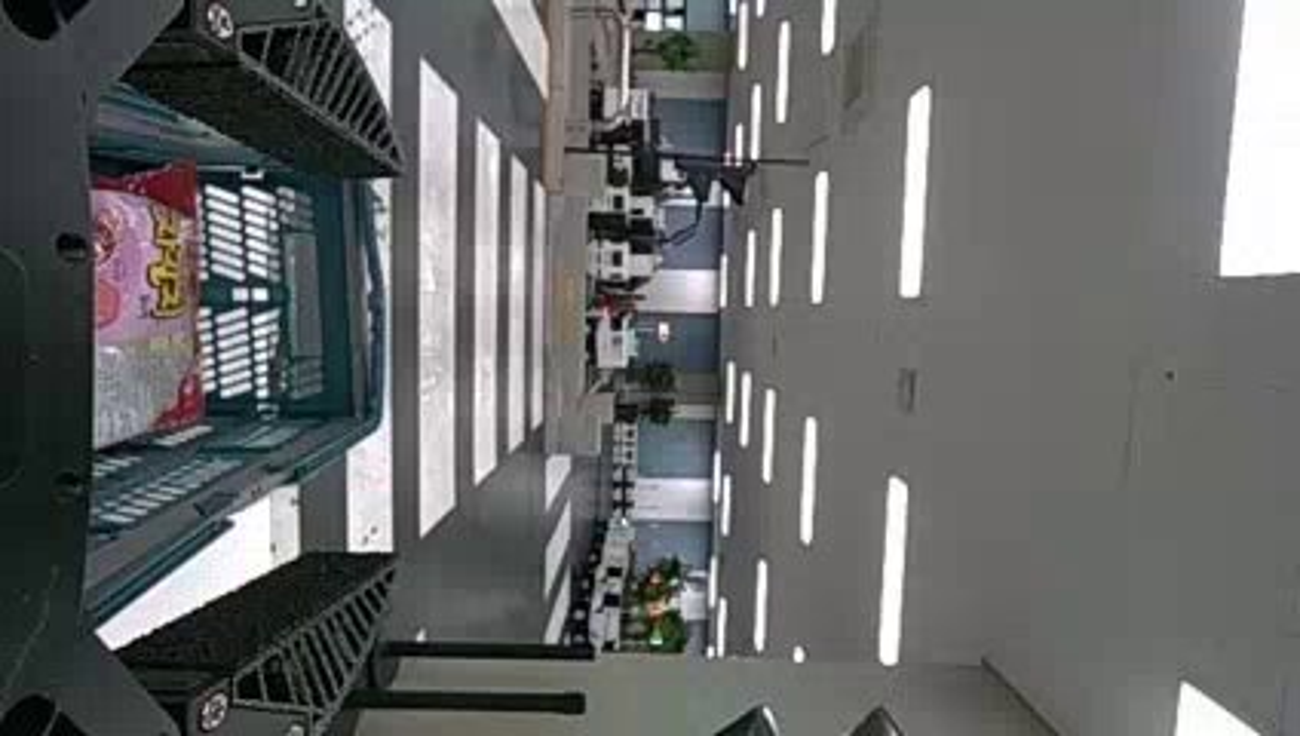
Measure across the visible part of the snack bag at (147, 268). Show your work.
Physical span: about 16.4 cm
Opposite edges: (146, 173), (150, 431)
Span in pixels = sqrt((150 - 146)^2 + (431 - 173)^2) = 258 px
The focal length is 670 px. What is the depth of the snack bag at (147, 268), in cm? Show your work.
Distance = focal length * physical span / span in pixels = 670 * 16.4 / 258 = 42.6 cm
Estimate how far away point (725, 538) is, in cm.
1252.4
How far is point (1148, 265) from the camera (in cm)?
213.5
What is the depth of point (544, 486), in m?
6.707
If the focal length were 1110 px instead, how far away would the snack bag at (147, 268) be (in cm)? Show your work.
Distance = focal length * physical span / span in pixels = 1110 * 16.4 / 258 = 70.6 cm
